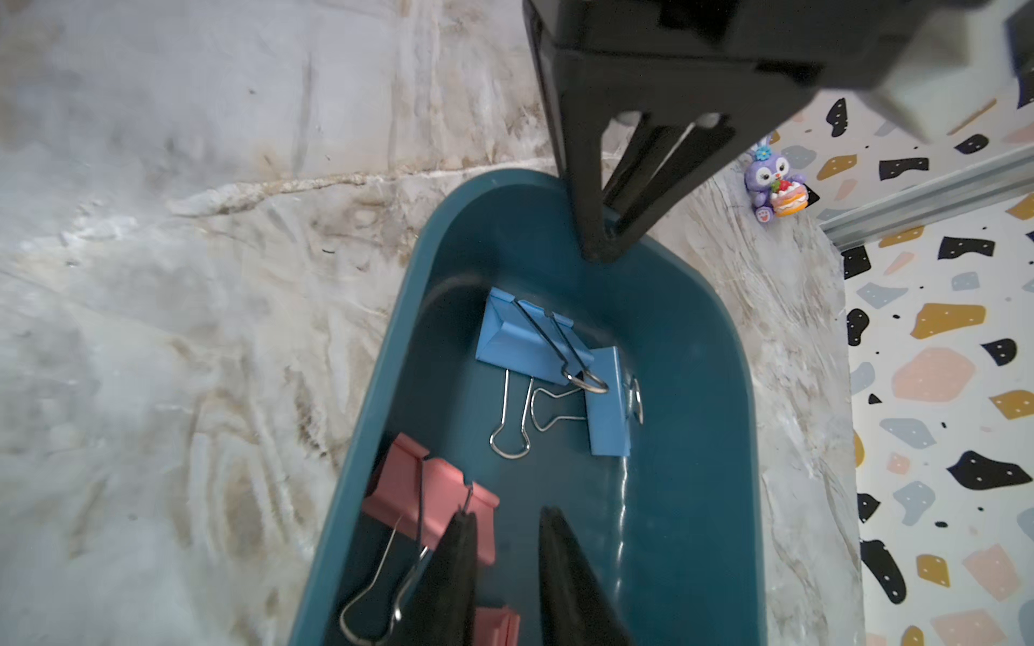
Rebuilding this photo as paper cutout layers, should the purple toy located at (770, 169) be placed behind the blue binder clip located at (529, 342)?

Yes

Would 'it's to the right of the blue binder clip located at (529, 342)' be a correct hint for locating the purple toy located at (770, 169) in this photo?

Yes

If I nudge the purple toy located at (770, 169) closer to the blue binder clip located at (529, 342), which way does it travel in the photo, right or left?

Left

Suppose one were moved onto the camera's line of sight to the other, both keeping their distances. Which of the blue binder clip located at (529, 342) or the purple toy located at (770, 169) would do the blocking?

The blue binder clip

